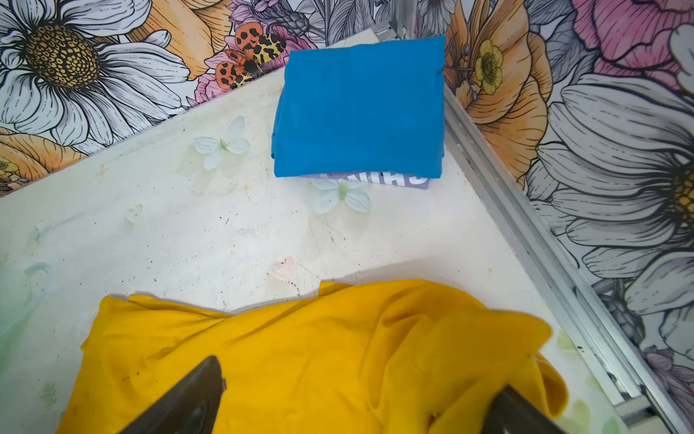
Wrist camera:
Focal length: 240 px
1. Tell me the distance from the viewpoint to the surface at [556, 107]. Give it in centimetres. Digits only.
27.7
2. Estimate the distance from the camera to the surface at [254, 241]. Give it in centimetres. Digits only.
36.4
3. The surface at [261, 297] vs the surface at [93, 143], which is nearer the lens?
surface at [261, 297]
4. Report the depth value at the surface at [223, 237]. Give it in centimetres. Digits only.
37.4
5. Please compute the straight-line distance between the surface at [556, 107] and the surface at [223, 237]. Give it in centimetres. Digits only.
46.0
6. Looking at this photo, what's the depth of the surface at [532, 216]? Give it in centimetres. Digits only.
35.5
